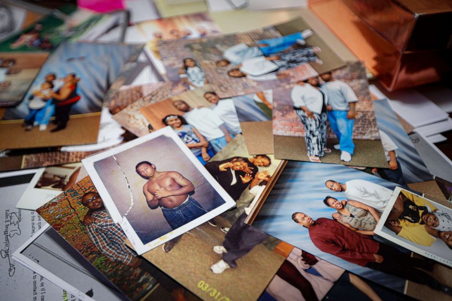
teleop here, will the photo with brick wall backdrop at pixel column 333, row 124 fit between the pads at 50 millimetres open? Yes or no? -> no
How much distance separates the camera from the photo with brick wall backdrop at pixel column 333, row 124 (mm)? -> 485 millimetres
